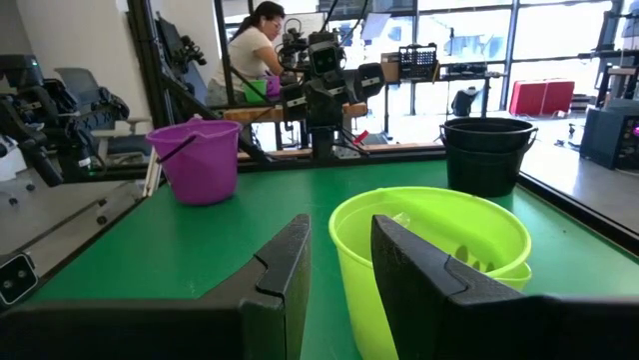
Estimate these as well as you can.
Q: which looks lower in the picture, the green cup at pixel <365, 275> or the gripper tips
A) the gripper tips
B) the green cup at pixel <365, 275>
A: B
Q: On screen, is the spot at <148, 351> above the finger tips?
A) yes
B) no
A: B
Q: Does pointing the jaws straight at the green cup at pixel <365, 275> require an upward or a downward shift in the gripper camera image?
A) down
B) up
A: A
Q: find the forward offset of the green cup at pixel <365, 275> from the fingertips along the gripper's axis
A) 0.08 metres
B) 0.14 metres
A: A
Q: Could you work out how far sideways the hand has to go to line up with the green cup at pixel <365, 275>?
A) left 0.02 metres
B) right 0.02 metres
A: B
